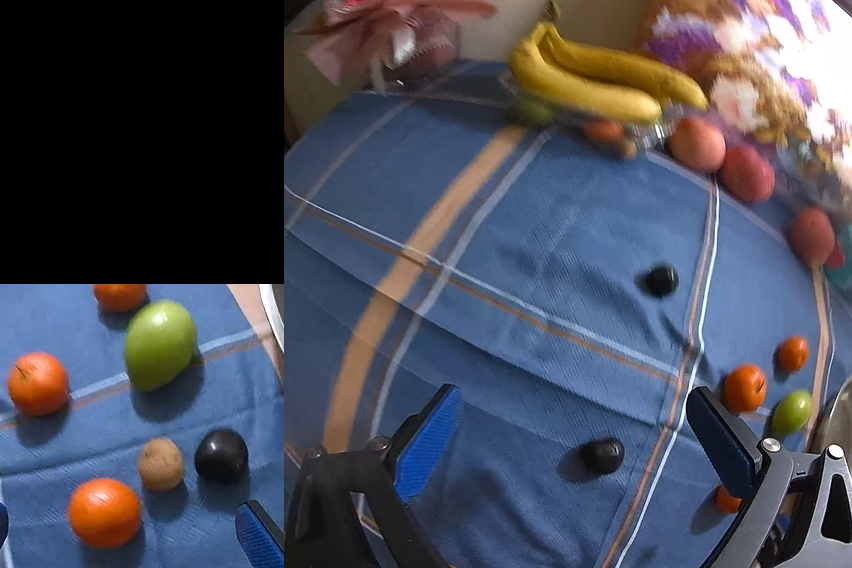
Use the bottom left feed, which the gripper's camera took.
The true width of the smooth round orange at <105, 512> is thirty-six millimetres.
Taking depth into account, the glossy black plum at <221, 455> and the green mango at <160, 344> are sixty-four millimetres apart.
